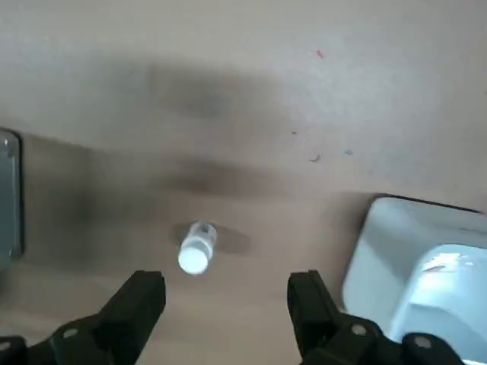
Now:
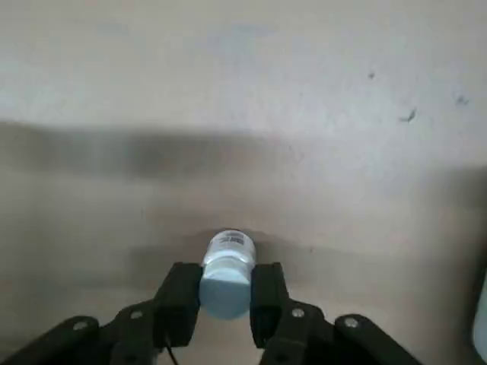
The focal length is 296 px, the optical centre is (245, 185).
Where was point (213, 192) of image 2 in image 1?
[195, 191]
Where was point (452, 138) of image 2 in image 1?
[341, 173]
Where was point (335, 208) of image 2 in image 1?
[267, 207]
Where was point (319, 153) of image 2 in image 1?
[260, 175]
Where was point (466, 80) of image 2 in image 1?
[352, 141]
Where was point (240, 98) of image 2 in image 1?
[214, 138]
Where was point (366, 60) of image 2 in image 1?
[292, 123]
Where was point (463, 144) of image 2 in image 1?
[347, 178]
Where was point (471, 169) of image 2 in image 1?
[351, 192]
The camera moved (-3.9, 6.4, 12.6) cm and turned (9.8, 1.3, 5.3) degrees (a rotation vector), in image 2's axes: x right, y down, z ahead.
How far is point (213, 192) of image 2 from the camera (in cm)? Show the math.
Match in image 1: (195, 191)
Lens distortion: small
Corrected for the turn = (195, 191) rotated by (-9.8, -1.3, -5.3) degrees = (190, 247)
Shift in y = 247 - 192 = 55 px
Pixels from centre = 247 - 185 = 62 px
Depth = (focal length * move down - pixels from centre * move ahead) / shift = (296 * 6.4 - 62 * 12.6) / 55 = (1894.4 - 781.2) / 55 = 1113.2 / 55 = 20.2 cm
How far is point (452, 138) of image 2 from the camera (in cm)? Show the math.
Match in image 1: (341, 173)
Lens distortion: small
Corrected for the turn = (341, 173) rotated by (-9.8, -1.3, -5.3) degrees = (335, 215)
Shift in x = 335 - 452 = -117 px
Pixels from centre = 335 - 245 = 90 px
Depth = (focal length * move right - pixels from centre * move ahead) / shift = (296 * (-3.9) - 90 * 12.6) / (-117) = (-1154.4 - 1134) / (-117) = -2288.4 / (-117) = 19.6 cm
